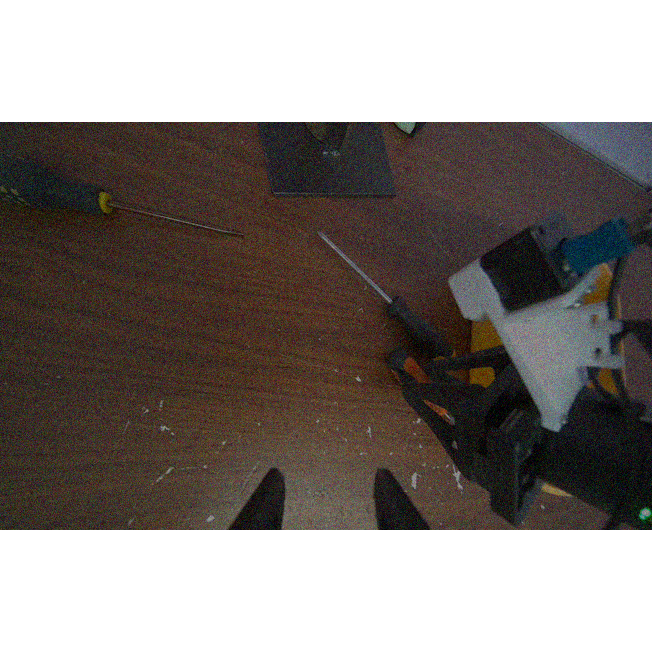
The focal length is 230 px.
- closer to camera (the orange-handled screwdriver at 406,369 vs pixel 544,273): pixel 544,273
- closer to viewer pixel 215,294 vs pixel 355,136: pixel 215,294
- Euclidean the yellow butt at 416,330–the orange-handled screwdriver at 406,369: 4 cm
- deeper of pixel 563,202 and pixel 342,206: pixel 563,202
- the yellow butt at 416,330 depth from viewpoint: 24 cm
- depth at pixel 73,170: 18 cm
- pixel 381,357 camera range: 24 cm
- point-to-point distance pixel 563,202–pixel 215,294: 55 cm
